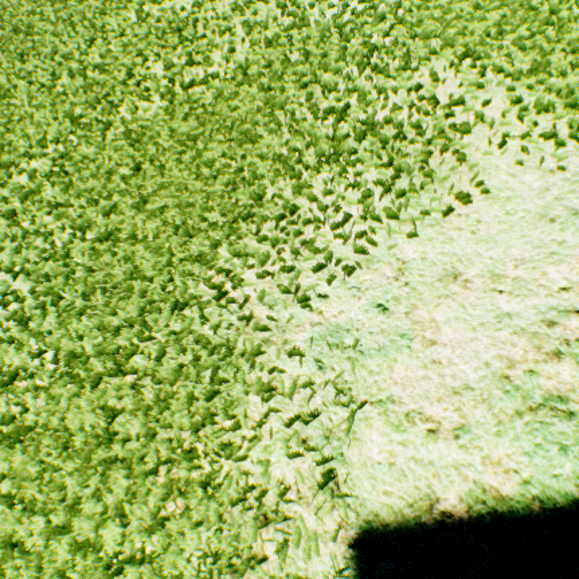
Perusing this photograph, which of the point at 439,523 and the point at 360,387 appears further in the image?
the point at 360,387

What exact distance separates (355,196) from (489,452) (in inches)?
86.3

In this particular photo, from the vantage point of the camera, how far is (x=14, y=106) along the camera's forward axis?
7.39m

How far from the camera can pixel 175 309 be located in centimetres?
349

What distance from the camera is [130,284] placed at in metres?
3.88

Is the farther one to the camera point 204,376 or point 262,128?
point 262,128

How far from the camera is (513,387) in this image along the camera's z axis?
218cm

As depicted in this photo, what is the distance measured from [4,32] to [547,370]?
41.9ft

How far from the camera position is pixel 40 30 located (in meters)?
9.84

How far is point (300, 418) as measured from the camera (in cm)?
257

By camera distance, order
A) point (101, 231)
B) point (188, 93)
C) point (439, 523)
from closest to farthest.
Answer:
point (439, 523) → point (101, 231) → point (188, 93)

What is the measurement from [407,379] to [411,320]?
402 mm

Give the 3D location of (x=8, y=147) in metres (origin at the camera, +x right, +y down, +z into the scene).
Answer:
(-3.84, -1.96, 6.57)

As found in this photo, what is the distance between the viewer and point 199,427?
2.76m

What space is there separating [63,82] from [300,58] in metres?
4.39

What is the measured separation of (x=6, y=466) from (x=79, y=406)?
0.61 metres

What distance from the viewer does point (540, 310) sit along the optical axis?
236 centimetres

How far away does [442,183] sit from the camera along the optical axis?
3226mm

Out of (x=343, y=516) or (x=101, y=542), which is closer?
(x=343, y=516)

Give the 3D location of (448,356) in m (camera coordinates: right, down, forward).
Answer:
(0.94, 0.40, 2.43)

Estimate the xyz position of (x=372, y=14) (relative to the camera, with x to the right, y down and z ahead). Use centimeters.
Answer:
(103, -332, 521)

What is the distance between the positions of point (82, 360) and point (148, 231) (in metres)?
1.30

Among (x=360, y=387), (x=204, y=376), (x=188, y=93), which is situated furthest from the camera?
(x=188, y=93)
